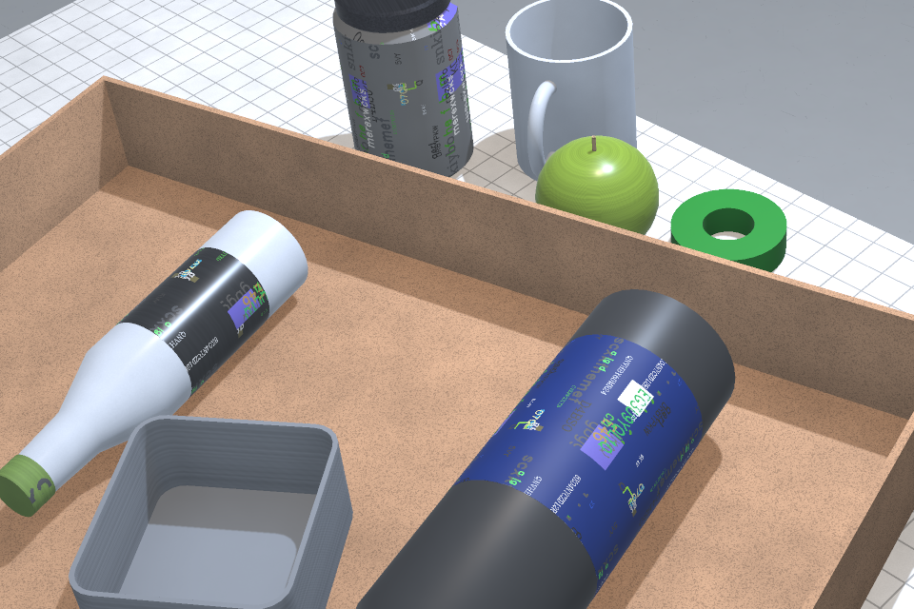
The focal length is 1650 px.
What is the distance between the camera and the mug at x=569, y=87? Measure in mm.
1046
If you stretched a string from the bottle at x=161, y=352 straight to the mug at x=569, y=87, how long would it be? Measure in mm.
312
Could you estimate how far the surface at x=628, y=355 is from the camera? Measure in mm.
839
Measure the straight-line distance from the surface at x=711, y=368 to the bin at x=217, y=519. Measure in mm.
279
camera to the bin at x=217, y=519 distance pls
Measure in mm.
898
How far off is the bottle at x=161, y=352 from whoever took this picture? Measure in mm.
931
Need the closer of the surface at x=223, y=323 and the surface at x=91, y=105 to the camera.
surface at x=223, y=323
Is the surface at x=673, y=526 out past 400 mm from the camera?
yep
